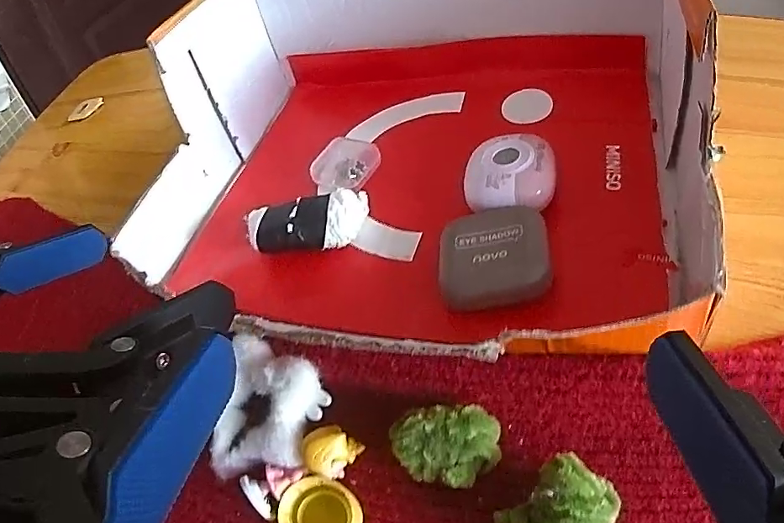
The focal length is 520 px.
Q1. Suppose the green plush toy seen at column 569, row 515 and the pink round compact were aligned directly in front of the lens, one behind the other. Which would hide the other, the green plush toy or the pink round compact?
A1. the green plush toy

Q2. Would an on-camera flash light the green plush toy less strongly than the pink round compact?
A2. no

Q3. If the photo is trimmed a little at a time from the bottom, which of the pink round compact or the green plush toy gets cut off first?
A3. the green plush toy

